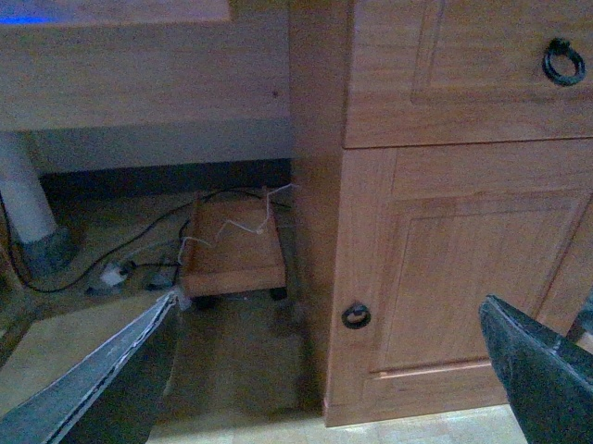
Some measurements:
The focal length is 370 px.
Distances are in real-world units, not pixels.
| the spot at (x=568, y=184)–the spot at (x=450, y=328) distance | 25 centimeters |
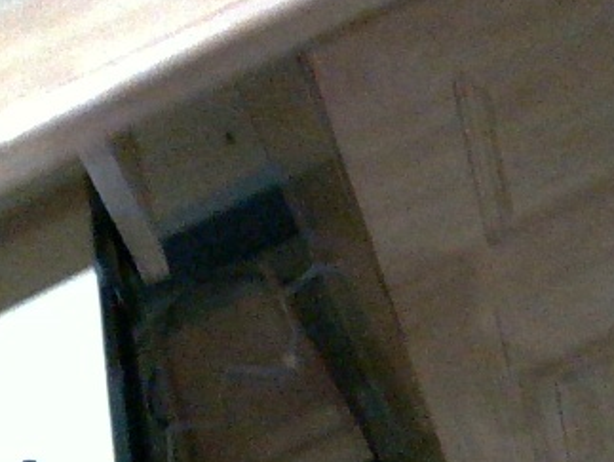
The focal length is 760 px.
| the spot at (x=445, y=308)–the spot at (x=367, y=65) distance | 16 centimeters |
